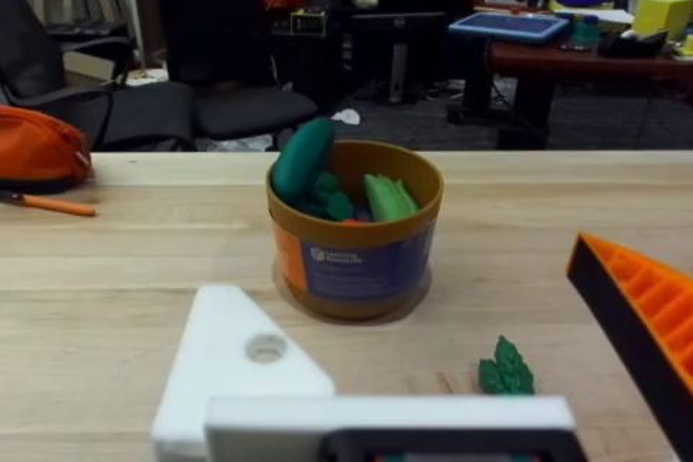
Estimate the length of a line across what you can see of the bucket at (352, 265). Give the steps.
Real span ≈ 15.5 cm
Opposite edges: (354, 141), (354, 319)
Span in pixels = 319 − 141 = 178 px
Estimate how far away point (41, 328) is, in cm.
40.0
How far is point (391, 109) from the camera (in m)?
3.31
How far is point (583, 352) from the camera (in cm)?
38.4
